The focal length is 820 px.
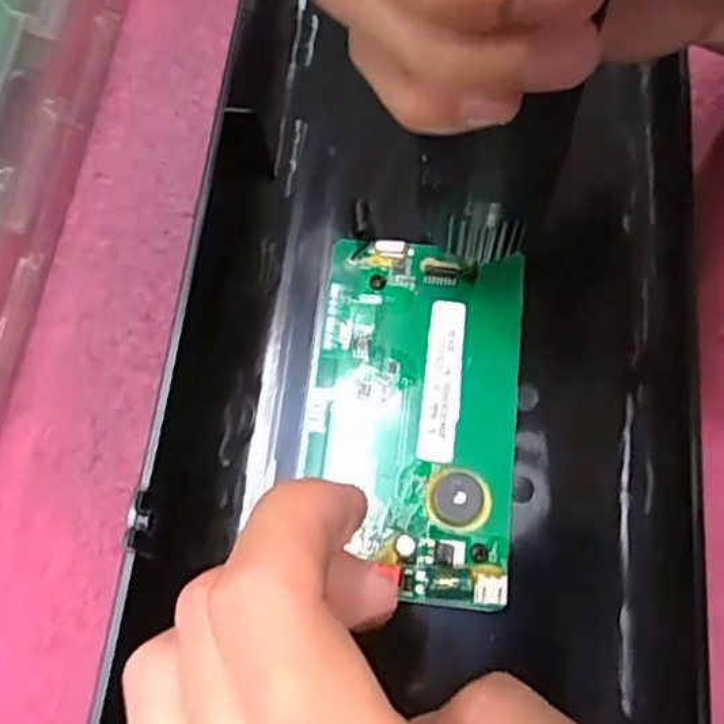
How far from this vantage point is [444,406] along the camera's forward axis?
0.791ft

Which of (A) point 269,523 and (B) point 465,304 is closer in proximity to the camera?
(A) point 269,523

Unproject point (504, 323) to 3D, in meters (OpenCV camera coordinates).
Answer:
(0.043, -0.012, 0.248)

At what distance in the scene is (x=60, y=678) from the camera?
23.1 cm

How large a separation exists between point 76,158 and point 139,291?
0.057 meters

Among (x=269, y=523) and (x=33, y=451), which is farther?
(x=33, y=451)

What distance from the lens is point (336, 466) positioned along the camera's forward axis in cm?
23.8

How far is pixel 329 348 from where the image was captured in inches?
9.86

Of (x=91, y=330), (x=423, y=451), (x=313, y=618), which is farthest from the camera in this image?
(x=91, y=330)

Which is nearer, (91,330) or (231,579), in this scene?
(231,579)

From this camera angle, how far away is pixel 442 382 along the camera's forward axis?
0.244 m

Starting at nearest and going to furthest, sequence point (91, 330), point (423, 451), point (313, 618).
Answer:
1. point (313, 618)
2. point (423, 451)
3. point (91, 330)

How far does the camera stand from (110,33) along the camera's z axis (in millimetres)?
302

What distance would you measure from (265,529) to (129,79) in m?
0.219

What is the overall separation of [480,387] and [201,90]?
0.149 metres

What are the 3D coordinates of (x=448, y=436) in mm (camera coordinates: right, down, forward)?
(25, 22, 238)

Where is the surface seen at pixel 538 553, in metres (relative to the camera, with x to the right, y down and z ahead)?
(0.065, 0.070, 0.305)

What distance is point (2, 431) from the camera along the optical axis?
257 mm

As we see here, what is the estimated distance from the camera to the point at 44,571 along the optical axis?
242mm

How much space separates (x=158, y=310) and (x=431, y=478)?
105 mm

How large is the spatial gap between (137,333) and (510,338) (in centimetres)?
11.9

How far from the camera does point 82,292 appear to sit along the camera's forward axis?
270mm

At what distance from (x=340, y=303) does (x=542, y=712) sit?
5.41 inches
